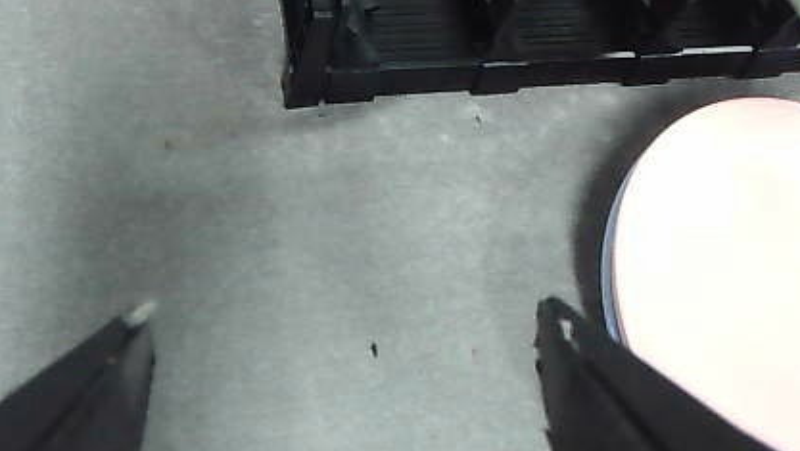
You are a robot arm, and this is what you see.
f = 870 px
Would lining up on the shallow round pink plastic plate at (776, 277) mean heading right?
yes
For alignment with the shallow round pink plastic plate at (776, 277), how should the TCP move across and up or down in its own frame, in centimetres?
19.4 to the right / 13.7 down
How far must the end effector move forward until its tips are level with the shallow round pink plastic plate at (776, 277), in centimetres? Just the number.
24.5
